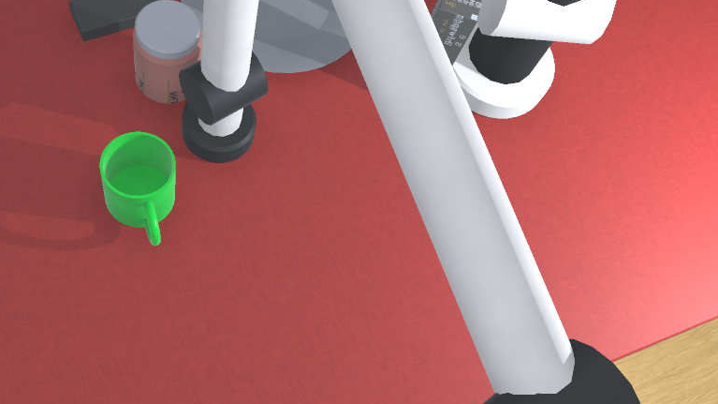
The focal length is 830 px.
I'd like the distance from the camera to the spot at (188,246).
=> 87.9 cm
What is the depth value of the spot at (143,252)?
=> 86.6 cm
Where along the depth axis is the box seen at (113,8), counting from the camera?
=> 95.1 cm
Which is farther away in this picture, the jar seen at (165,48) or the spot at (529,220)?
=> the spot at (529,220)
